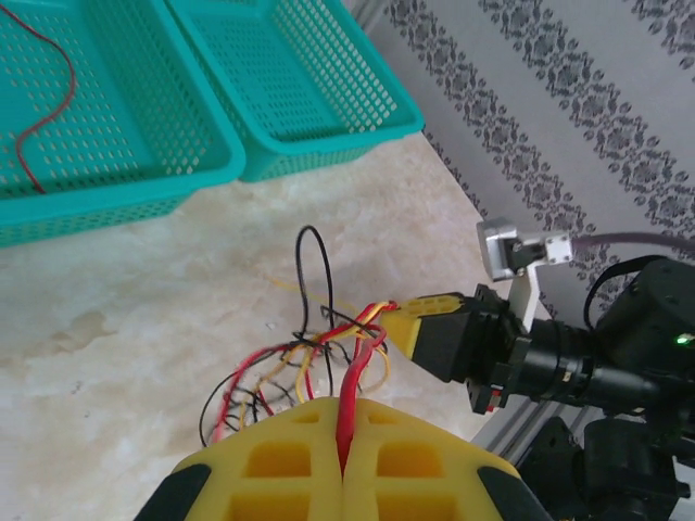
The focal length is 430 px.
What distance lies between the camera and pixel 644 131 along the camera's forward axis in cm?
58.0

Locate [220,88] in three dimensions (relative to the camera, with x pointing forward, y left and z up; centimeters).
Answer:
(39.1, 11.0, 16.2)

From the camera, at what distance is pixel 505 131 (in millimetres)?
713

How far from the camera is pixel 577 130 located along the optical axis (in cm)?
63.7

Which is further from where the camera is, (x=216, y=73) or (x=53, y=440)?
(x=216, y=73)

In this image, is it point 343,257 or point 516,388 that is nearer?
point 516,388

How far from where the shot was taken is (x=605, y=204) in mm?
639

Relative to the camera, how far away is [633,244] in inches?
24.76

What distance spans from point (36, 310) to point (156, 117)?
20.7 cm

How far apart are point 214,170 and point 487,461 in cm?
31.5

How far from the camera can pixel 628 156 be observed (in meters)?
0.601

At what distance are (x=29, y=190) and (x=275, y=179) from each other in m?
0.243

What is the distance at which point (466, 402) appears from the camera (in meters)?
0.497

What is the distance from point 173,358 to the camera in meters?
0.356

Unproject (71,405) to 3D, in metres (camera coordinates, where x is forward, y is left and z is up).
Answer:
(0.306, 0.195, -0.102)

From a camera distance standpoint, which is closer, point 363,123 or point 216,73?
point 216,73

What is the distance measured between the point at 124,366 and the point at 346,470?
0.326 m

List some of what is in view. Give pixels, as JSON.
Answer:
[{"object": "red cable", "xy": [348, 407]}]
